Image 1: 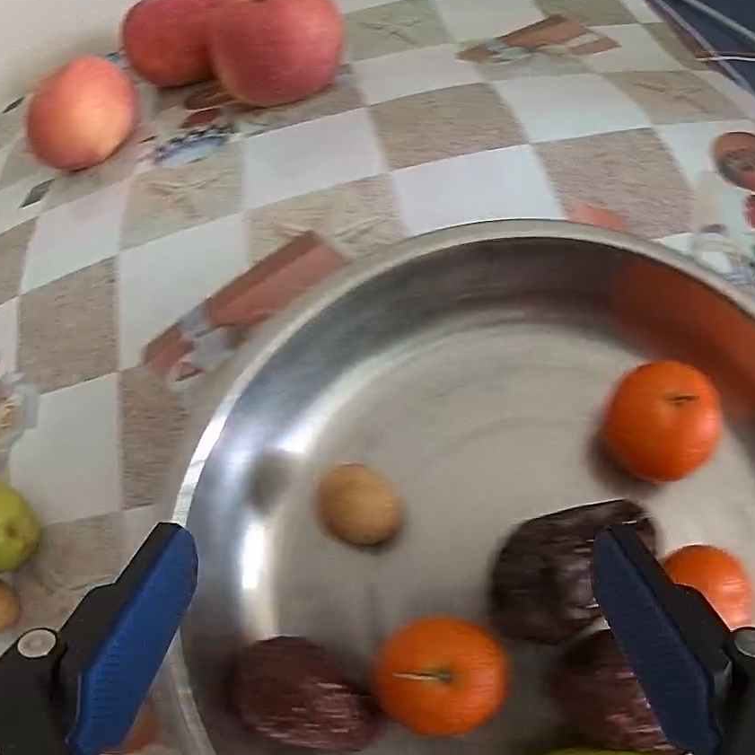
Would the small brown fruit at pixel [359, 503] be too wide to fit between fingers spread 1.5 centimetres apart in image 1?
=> yep
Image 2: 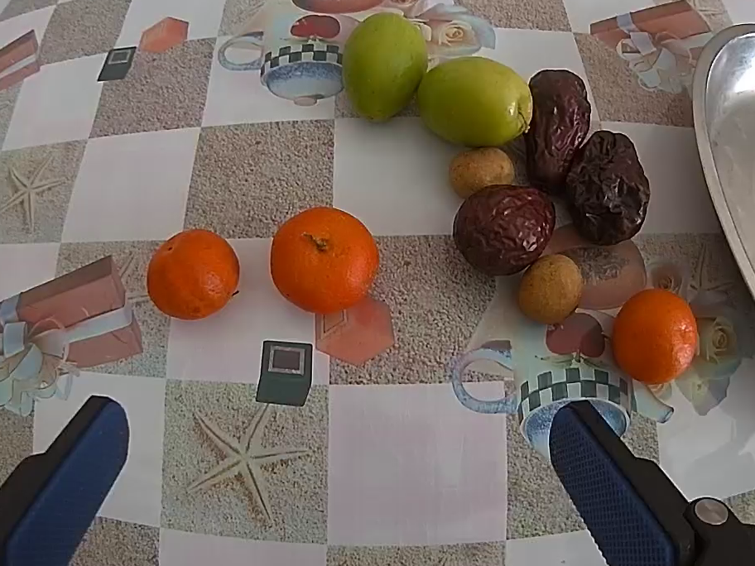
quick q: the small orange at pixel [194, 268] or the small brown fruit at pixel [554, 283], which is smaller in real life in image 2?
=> the small brown fruit
